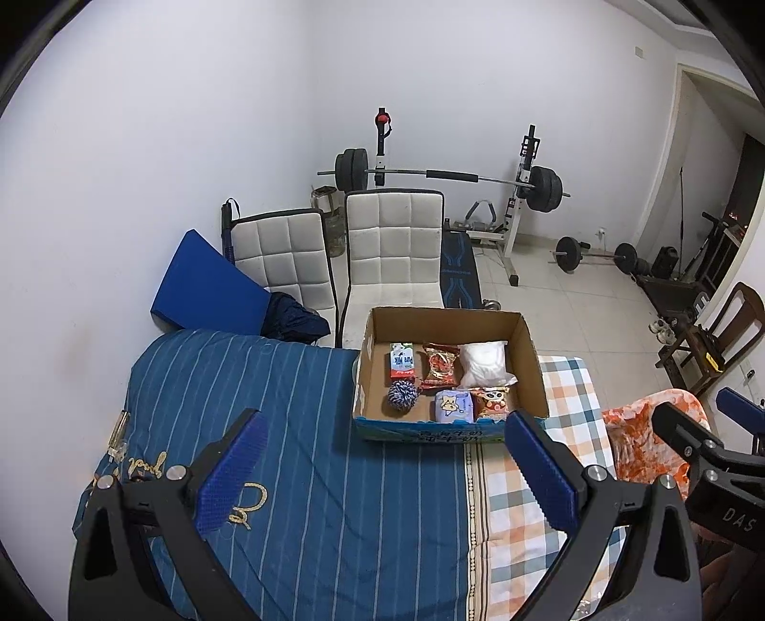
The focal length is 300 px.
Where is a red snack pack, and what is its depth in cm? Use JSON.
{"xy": [441, 365], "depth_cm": 59.6}
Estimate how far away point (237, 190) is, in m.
0.980
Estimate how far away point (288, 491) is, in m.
0.451
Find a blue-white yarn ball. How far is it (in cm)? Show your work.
Location: (401, 394)
Opposite edges: (396, 410), (409, 379)
Size in pixels = √((409 − 396)² + (410 − 379)²) = 34 px
Real size ≈ 6.4 cm
Distance = focal length × real size ÷ size in pixels = 300 × 6.4 ÷ 34 = 56.5 cm
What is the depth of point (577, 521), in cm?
5.5
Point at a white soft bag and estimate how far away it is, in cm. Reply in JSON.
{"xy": [484, 364], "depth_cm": 55.2}
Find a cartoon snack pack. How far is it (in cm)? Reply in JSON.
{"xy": [492, 402], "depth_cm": 50.9}
